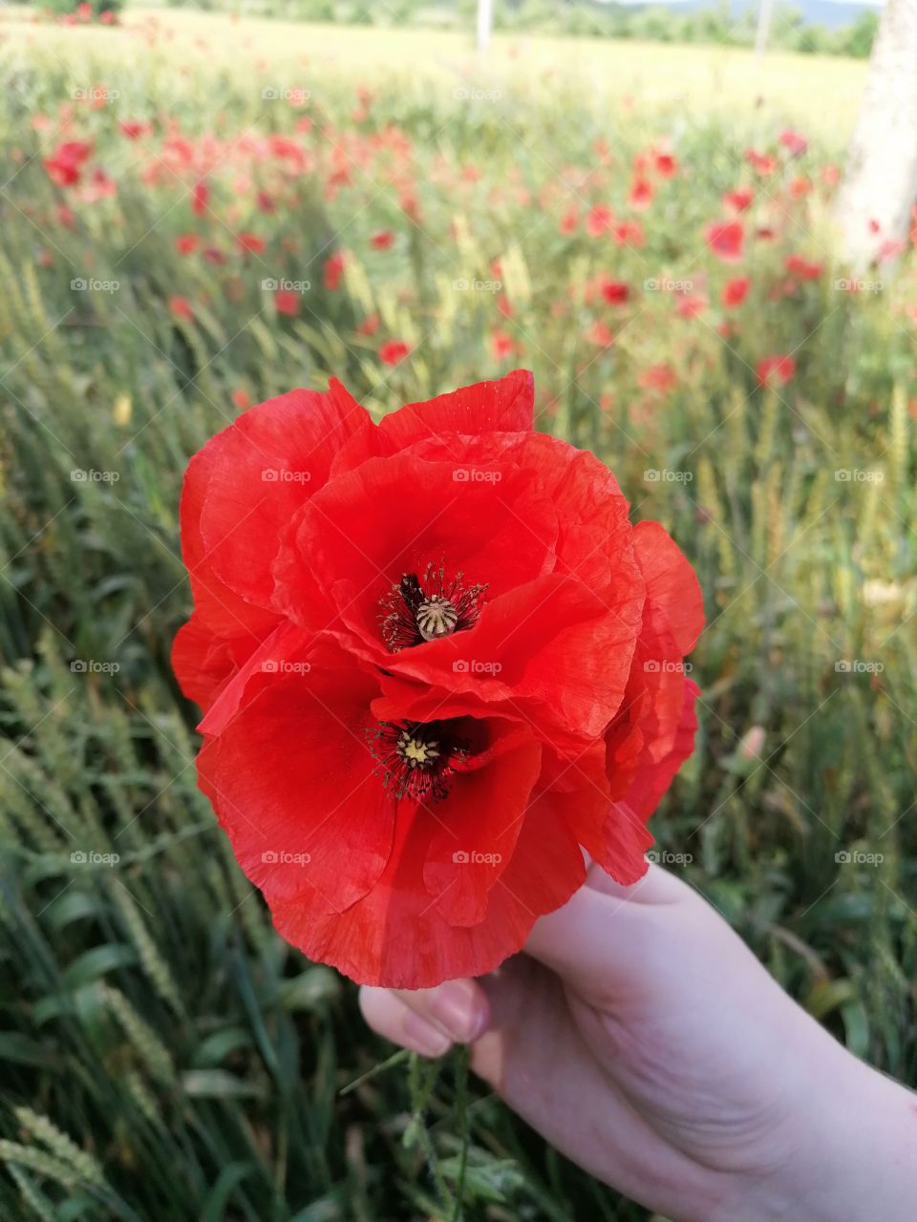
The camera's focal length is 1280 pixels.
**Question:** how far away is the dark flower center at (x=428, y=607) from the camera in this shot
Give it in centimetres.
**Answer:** 27.0 centimetres

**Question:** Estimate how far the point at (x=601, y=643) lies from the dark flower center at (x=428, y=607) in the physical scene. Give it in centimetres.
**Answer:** 3.8 centimetres

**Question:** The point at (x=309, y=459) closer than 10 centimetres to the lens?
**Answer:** Nope

